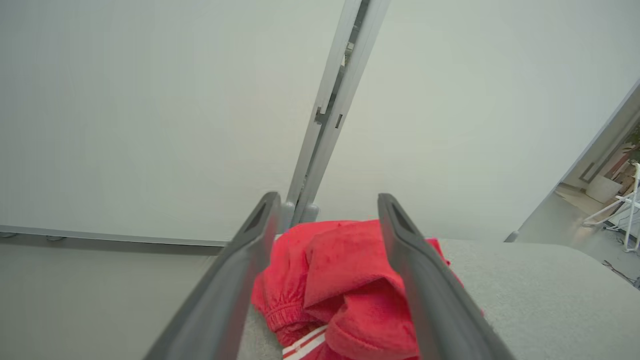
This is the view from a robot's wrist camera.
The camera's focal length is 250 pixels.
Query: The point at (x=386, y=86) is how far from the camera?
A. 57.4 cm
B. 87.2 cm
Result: A.
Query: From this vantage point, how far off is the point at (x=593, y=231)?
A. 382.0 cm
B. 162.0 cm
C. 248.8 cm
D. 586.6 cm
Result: C.
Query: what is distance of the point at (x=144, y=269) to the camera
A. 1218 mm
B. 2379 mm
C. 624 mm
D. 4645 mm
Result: C.
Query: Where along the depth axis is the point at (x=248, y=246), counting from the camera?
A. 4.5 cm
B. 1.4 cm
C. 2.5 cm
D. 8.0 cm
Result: D.
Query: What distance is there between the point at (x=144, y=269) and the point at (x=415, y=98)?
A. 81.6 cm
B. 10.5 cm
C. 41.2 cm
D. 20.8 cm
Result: A.
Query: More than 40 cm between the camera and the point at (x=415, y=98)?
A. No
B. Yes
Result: B.
